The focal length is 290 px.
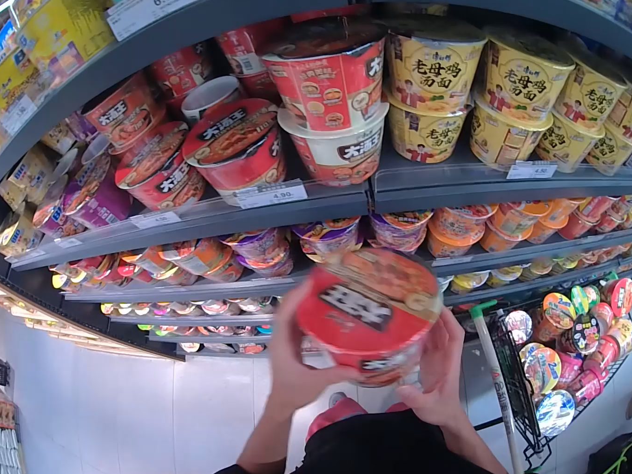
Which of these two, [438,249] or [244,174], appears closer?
[244,174]

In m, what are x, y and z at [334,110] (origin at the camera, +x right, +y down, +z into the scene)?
(0.019, -0.136, 0.287)

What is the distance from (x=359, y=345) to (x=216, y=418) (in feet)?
5.691

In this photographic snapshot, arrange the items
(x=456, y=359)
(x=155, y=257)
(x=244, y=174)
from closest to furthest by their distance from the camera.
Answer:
(x=456, y=359), (x=244, y=174), (x=155, y=257)

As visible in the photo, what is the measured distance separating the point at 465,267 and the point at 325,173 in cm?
46.6

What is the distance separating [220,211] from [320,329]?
27.6 cm

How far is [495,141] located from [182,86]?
22.11 inches

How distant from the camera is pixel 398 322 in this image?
24.1 centimetres

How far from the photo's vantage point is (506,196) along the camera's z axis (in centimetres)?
43.1

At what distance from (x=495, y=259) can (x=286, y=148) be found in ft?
1.907

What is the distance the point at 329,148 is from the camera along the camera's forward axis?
13.40 inches

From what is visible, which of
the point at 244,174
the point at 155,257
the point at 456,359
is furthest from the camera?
the point at 155,257

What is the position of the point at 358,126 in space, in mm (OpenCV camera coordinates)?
(48, -129, 315)

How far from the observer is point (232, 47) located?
40.4cm

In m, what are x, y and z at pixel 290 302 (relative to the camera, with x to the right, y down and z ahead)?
(-0.026, 0.068, 0.294)

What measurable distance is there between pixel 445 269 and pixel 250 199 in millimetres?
481

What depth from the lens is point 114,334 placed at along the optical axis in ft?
3.646

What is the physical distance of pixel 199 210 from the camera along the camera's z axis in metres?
0.436

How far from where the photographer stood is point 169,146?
378 mm

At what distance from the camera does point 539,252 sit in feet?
2.067

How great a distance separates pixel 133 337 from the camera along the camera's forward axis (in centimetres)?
120.6

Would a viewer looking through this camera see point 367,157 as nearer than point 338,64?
No
